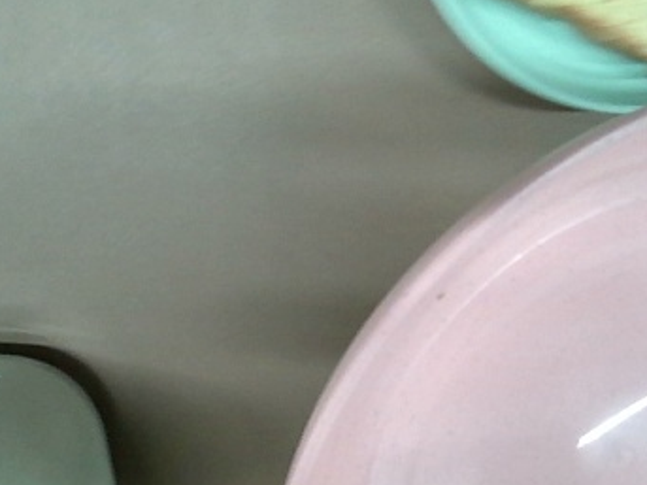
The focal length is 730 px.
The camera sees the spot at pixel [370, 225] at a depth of 13.8 inches.
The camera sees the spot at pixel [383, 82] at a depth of 13.3 inches.
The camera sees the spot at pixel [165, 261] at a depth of 14.0 inches.
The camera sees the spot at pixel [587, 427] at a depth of 6.3 inches.
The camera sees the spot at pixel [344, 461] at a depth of 5.6 inches.
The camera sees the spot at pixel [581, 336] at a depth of 5.9 inches.
